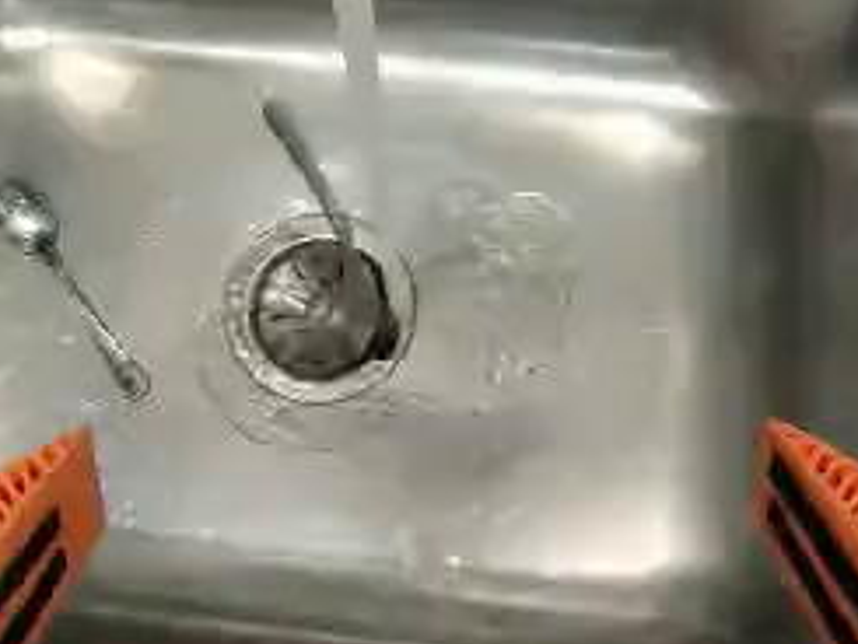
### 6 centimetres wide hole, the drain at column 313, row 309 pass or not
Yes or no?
No.

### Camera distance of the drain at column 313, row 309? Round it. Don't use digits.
Fifty centimetres.

